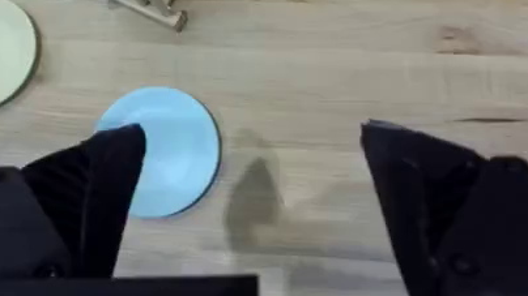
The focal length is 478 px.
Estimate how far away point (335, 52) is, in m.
0.430
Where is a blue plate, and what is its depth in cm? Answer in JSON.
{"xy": [159, 151], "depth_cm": 41.9}
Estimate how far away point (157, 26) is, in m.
0.452
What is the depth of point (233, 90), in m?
0.431
